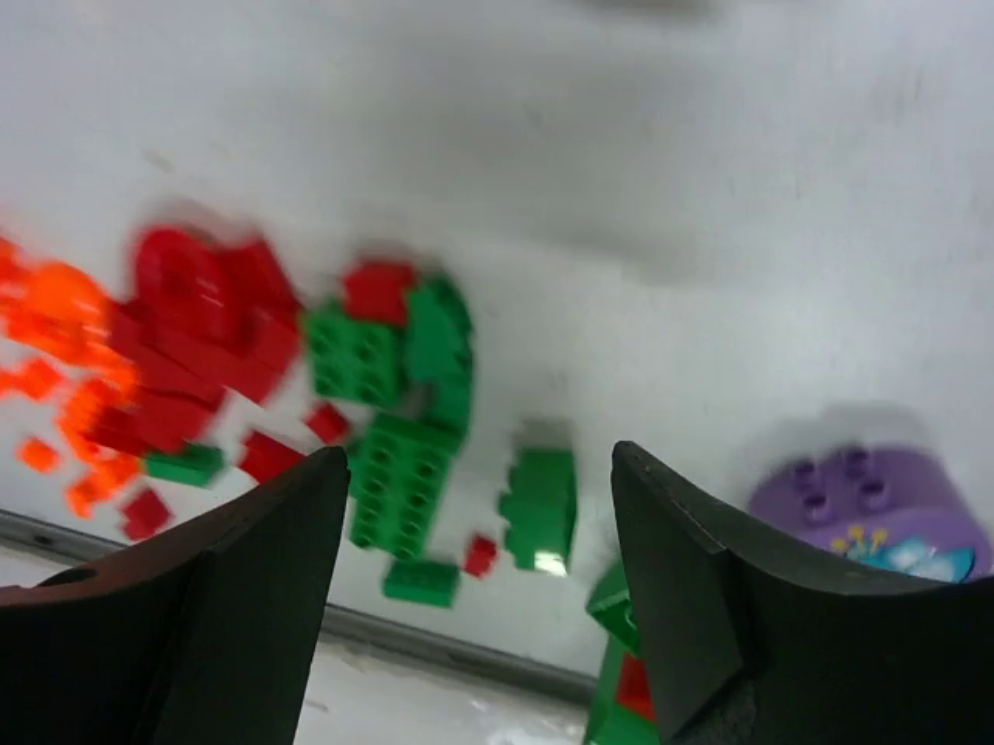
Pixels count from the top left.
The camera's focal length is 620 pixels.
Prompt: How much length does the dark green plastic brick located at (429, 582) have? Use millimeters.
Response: 31 mm

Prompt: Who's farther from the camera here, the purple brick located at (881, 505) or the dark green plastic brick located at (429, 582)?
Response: the dark green plastic brick

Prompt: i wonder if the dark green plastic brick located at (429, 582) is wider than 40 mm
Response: no

